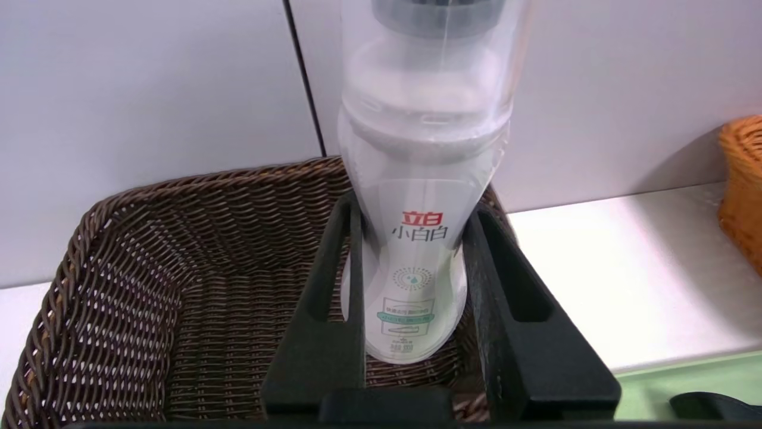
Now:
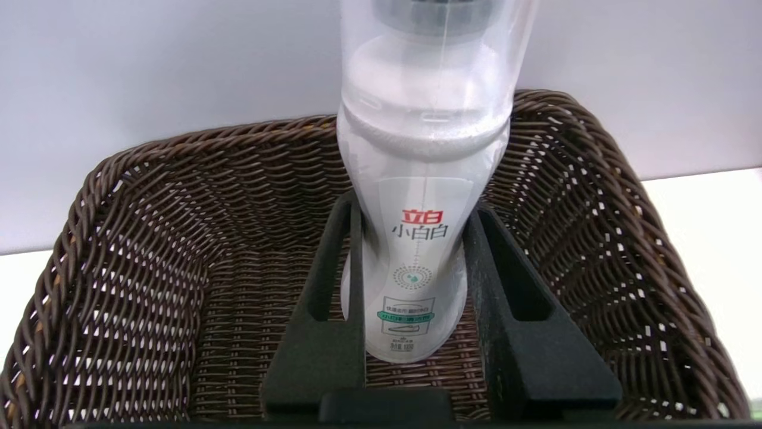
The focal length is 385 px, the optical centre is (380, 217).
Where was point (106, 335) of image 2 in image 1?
[96, 344]
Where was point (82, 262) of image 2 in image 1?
[79, 284]
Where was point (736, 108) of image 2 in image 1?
[588, 154]
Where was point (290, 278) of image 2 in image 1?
[251, 297]
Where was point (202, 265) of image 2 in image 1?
[176, 290]
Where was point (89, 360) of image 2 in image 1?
[83, 363]
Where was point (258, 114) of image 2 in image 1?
[224, 164]
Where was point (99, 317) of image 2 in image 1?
[91, 329]
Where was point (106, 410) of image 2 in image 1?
[96, 404]
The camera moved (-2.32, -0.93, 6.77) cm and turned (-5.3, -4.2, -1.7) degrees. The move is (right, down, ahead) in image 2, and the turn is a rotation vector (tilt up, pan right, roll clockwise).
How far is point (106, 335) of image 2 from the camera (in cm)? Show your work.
Same point in image 1: (96, 344)
Lens distortion: small
Corrected for the turn = (96, 344) rotated by (5.3, 4.2, 1.7) degrees = (141, 293)
Parallax in y = 293 - 335 = -42 px
Pixels from centre = 293 - 217 = 76 px
Depth = (focal length * move down - pixels from centre * move ahead) / parallax = (385 * (-0.93) - 76 * 6.77) / (-42) = (-358.05 - 514.52) / (-42) = -872.57 / (-42) = 20.8 cm
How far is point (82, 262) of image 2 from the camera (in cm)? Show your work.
Same point in image 1: (79, 284)
Lens distortion: small
Corrected for the turn = (79, 284) rotated by (5.3, 4.2, 1.7) degrees = (124, 237)
Parallax in x = 124 - 82 = 42 px
Pixels from centre = 124 - 380 = -256 px
Depth = (focal length * move right - pixels from centre * move ahead) / parallax = (385 * (-2.32) - (-256) * 6.77) / 42 = (-893.2 - (-1733.12)) / 42 = 839.92 / 42 = 20.0 cm
